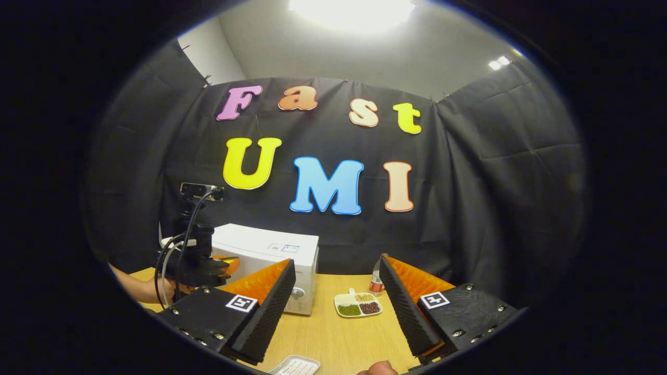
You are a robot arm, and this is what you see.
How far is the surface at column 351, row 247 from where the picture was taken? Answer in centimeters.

Its depth is about 78.1 cm.

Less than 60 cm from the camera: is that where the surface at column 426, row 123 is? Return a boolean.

False

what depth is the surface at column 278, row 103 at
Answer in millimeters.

It's roughly 837 mm from the lens.

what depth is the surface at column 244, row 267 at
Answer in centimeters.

It's 35.6 cm away.

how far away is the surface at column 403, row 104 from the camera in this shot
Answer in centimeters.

It's 93.7 cm away.

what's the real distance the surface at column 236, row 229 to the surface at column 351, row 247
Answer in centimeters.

About 54.5 cm apart.

